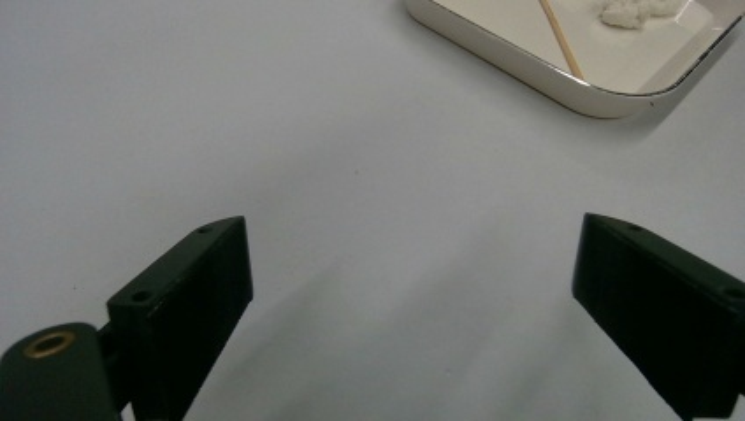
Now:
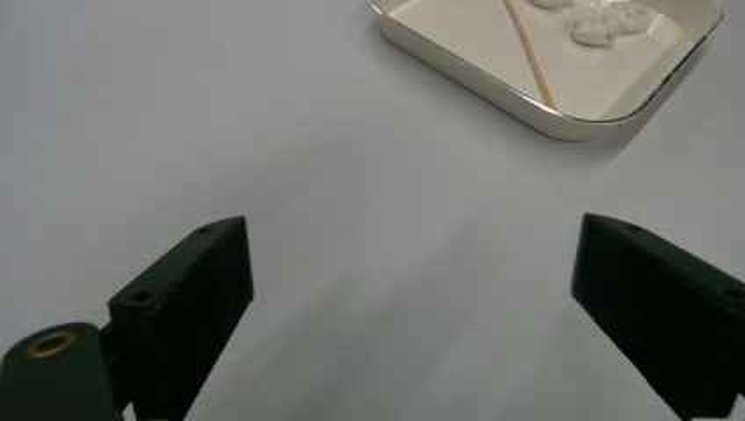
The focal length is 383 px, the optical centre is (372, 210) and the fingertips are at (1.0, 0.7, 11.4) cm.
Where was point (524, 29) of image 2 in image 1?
[552, 10]
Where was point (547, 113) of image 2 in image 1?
[578, 84]
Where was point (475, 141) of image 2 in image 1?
[504, 116]
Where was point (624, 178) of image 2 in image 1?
[659, 155]
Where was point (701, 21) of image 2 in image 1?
[731, 7]
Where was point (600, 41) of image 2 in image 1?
[630, 22]
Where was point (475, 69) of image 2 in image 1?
[506, 42]
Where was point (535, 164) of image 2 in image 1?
[565, 139]
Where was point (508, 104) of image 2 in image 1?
[538, 79]
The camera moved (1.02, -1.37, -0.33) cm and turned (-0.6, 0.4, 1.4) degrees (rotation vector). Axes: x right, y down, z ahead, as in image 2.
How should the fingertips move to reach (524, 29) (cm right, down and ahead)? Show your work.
Match in image 1: (552, 10)
Lens distortion: small
Corrected for the turn = (552, 10) rotated by (0.6, -0.4, -1.4) degrees = (545, 1)
Parallax in y = 1 - 29 = -28 px
Pixels from centre = 1 - 210 = -209 px
Depth = (focal length · move down - pixels from centre · move ahead) / parallax = (383 · (-1.37) - (-209) · (-0.33)) / (-28) = (-524.71 - 68.97) / (-28) = -593.68 / (-28) = 21.2 cm
Right of the camera ≈ 8.5 cm
Down from the camera ≈ -10.2 cm
From the fingertips = (right, down, depth) - fingertips = (8.5, -10.2, 21.2) - (1.0, 0.7, 11.4) = (7.5, -10.9, 9.8) cm
Is that point where the fingertips would close? no
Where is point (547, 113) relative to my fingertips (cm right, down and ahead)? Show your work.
Match in image 1: (578, 84)
Lens distortion: small
Corrected for the turn = (578, 84) rotated by (0.6, -0.4, -1.4) degrees = (572, 75)
Parallax in y = 75 - 113 = -38 px
Pixels from centre = 75 - 210 = -135 px
Depth = (focal length · move down - pixels from centre · move ahead) / parallax = (383 · (-1.37) - (-135) · (-0.33)) / (-38) = (-524.71 - 44.55) / (-38) = -569.26 / (-38) = 15.0 cm
Right of the camera = (x - centre x) · depth / focal length = (547 - 372) · 15.0 / 383 = 6.9 cm
Down from the camera = (y - centre y) · depth / focal length = (113 - 210) · 15.0 / 383 = -3.8 cm
From the fingertips = (right, down, depth) - fingertips = (6.9, -3.8, 15.0) - (1.0, 0.7, 11.4) = (5.9, -4.5, 3.6) cm
Is that point where the fingertips would close? no
